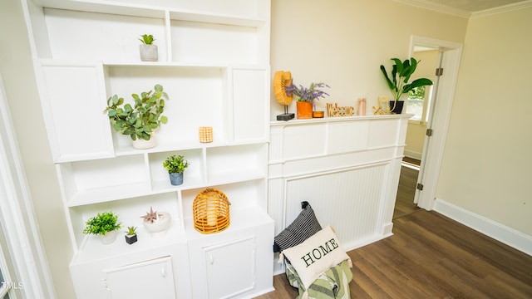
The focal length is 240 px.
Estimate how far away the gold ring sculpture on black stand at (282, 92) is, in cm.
177.8
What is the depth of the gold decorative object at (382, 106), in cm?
244.9
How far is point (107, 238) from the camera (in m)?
1.516
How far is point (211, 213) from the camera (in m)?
1.671
